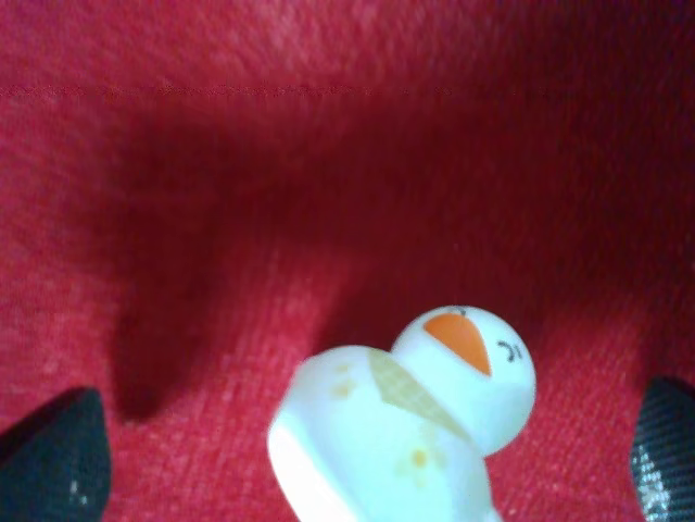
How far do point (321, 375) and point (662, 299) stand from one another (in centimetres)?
7.1

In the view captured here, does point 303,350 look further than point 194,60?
Yes

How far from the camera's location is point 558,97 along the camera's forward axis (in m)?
0.116

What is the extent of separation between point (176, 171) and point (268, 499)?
77 mm

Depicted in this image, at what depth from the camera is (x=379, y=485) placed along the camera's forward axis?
0.096 meters

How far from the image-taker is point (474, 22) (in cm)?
11.1

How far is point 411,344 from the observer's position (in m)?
0.112

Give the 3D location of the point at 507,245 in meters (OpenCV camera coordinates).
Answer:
(0.031, -0.003, 0.126)

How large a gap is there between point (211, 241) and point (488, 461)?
0.253 ft

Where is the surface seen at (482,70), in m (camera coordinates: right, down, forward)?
(0.023, -0.032, 0.114)

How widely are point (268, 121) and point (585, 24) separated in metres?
0.056

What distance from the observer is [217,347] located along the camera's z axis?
13.3 centimetres

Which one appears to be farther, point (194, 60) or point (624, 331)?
point (624, 331)

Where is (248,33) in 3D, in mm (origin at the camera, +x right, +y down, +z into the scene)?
(-16, -38, 111)

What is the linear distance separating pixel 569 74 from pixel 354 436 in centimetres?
7.1

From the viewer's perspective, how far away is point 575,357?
0.136 m

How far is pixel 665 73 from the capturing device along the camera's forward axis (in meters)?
0.115

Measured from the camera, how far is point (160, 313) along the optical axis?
0.130m

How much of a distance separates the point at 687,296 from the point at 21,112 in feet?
0.422

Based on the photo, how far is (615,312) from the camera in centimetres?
13.2
